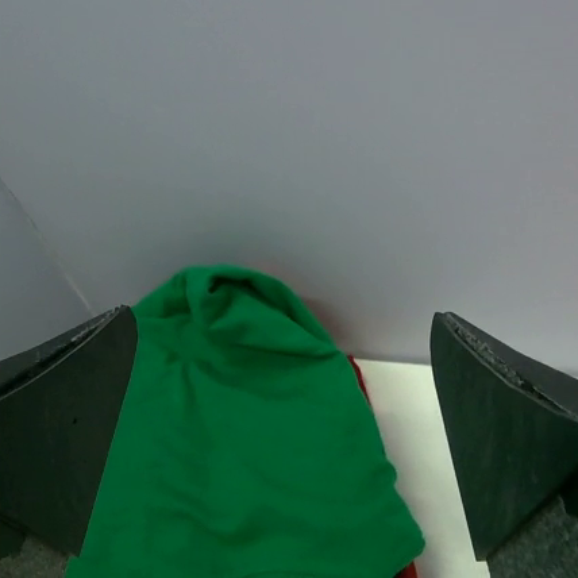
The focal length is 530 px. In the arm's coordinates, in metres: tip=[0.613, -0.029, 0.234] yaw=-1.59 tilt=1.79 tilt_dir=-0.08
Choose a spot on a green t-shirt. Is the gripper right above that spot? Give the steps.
Green t-shirt: at (247, 469)
Spot straight below the gripper: (384, 565)
Error right in the image: about -0.066 m
Error up in the image: about 0.048 m
Image right, in the arm's axes = (cos(yaw), sin(yaw)) = (cos(-1.59), sin(-1.59)) = (-0.019, -1.000)
Image up, in the arm's axes = (-sin(yaw), cos(yaw)) = (1.000, -0.019)
Move = error right * image right + error up * image up = -0.066 * (-0.019, -1.000) + 0.048 * (1.000, -0.019) = (0.049, 0.065) m
Goal = tip + move = (0.613, -0.029) + (0.049, 0.065) = (0.662, 0.036) m
Length of the move = sqrt(0.049^2 + 0.065^2) = 0.081 m
Lined up (within 0.02 m)? 0.081 >= 0.02, so no
